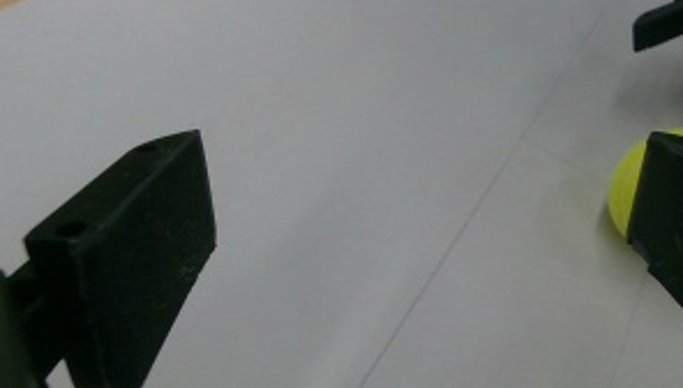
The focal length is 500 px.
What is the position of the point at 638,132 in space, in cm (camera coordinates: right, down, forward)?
(19.4, -4.0, 31.1)

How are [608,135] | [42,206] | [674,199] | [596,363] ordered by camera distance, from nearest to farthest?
[674,199], [596,363], [42,206], [608,135]

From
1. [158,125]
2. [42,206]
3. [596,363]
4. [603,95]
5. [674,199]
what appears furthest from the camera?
[603,95]

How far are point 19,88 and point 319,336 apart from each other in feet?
0.70

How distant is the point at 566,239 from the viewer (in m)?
0.26

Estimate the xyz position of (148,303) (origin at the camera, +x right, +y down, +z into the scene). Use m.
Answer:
(-0.029, 0.017, 0.080)

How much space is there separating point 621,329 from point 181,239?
0.22 meters

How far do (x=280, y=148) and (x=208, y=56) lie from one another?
8.5cm

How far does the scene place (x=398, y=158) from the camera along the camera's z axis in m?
0.28

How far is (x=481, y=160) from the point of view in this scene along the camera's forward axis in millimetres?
282

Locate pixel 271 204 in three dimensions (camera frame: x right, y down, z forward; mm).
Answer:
(-34, 5, 251)

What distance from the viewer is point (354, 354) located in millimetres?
210

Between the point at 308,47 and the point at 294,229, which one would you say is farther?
the point at 308,47

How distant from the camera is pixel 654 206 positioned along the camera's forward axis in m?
0.09

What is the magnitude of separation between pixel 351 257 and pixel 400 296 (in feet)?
0.10

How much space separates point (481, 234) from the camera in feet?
0.83

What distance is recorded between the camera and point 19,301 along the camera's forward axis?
0.225 feet

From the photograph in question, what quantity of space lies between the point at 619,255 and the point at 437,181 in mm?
105

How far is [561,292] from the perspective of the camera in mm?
236

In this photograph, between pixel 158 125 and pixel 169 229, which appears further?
pixel 158 125

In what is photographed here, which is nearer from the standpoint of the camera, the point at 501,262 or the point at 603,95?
the point at 501,262

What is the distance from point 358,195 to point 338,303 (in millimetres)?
61

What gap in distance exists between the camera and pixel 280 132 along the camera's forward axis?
280 millimetres
